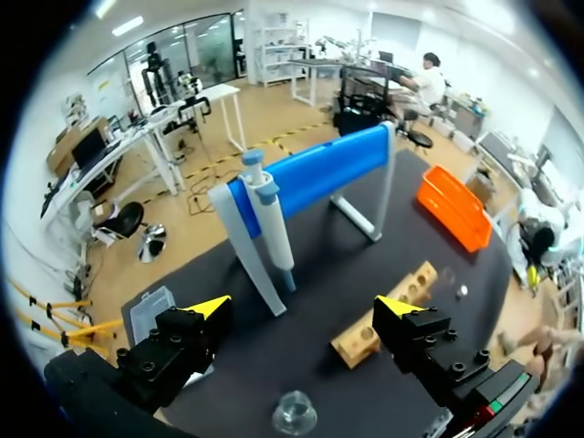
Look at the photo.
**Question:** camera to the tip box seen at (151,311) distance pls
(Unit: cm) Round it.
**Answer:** 31 centimetres.

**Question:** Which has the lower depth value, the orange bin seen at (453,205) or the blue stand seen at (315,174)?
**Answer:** The blue stand.

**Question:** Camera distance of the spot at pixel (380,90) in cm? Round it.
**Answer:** 138 centimetres.

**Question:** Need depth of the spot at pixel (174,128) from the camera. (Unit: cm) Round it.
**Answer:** 210 centimetres.

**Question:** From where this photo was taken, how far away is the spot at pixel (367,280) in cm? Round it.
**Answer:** 40 centimetres.

